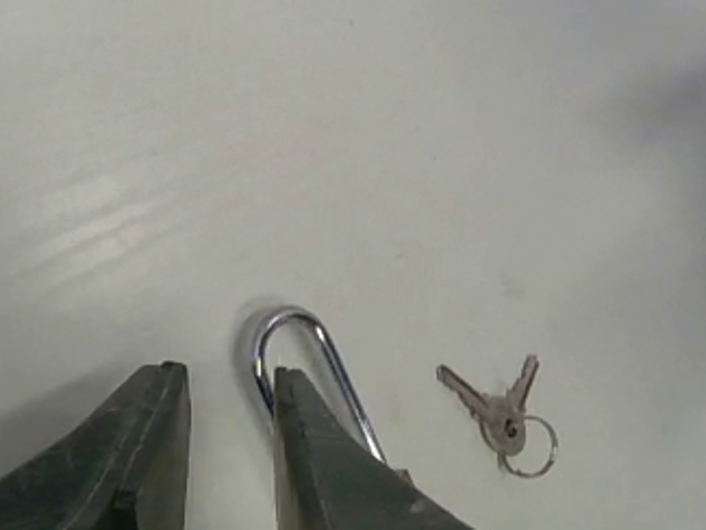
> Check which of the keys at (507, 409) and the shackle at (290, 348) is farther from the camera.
keys
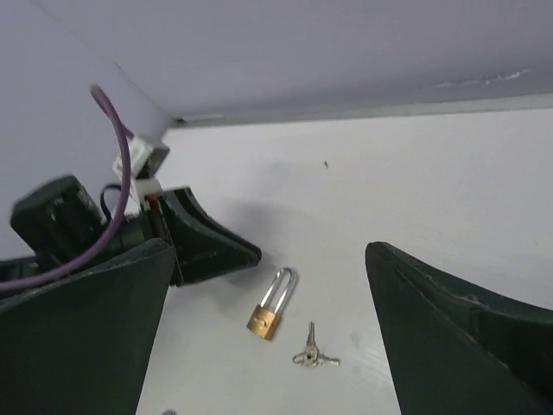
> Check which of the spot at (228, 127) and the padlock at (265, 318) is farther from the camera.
spot at (228, 127)
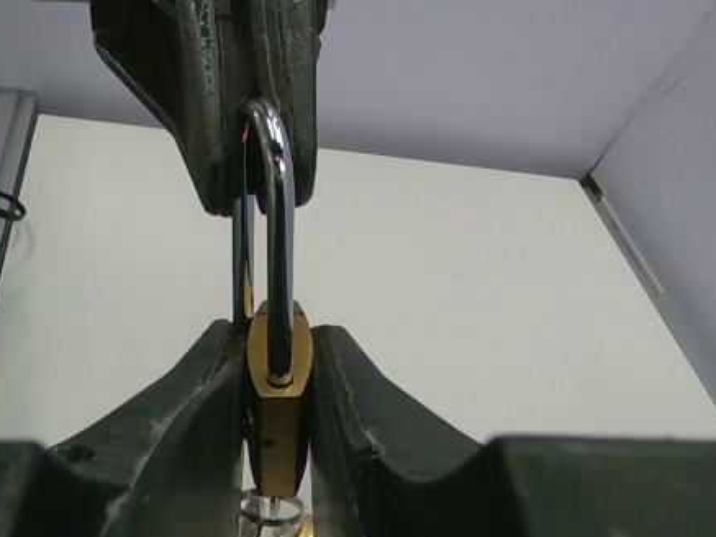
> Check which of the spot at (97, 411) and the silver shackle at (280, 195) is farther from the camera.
spot at (97, 411)
